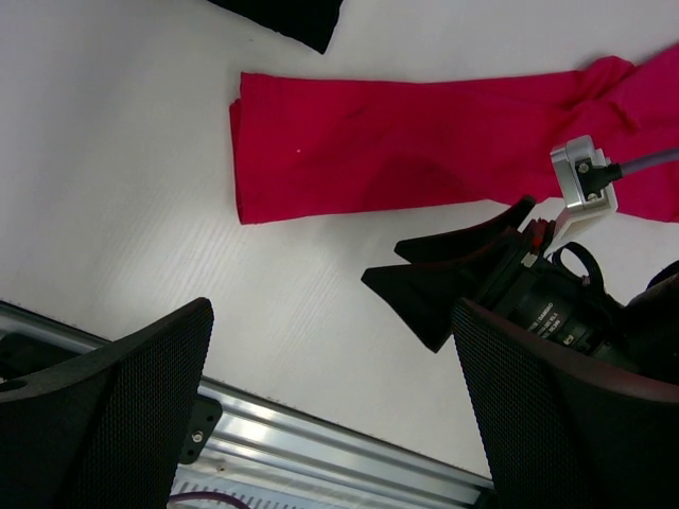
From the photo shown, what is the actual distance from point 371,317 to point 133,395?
0.38m

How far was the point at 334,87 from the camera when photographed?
377 millimetres

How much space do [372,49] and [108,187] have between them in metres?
0.27

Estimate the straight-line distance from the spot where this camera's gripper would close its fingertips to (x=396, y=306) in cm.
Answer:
16.9

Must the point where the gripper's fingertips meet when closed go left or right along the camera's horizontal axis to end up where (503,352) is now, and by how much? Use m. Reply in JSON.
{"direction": "right", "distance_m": 0.045}

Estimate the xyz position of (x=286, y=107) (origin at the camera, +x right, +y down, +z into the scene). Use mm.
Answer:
(-47, -132, 367)

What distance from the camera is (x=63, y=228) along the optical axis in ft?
1.10

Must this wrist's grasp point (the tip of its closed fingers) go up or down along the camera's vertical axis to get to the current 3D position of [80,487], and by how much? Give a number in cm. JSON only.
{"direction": "down", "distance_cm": 2.3}

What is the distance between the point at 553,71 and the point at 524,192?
0.455 feet

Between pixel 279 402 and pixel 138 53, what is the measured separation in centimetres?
35.1

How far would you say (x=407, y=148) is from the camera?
0.42 metres

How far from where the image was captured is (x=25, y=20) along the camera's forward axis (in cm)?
29.9

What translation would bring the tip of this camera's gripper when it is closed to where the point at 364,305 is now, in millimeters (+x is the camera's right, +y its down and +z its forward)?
(29, 35, 303)

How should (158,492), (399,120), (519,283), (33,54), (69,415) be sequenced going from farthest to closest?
(399,120) > (33,54) > (519,283) > (158,492) > (69,415)

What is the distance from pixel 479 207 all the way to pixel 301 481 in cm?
37.5

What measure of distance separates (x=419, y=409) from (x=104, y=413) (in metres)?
0.49

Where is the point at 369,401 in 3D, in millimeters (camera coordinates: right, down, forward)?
(34, 168, 484)

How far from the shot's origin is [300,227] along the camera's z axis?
0.41m

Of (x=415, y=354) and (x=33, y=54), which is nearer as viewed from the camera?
(x=33, y=54)

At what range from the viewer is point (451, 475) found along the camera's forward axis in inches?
22.17

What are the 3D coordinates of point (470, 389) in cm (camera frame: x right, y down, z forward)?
(4.1, 4.2, 13.2)

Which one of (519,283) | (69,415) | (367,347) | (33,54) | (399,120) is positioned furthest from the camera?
(367,347)

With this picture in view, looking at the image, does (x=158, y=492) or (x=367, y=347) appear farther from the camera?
(x=367, y=347)

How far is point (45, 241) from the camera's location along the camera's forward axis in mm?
334

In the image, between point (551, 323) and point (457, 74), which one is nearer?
point (551, 323)

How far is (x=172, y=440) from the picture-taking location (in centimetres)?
11.2

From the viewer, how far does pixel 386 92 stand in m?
0.40
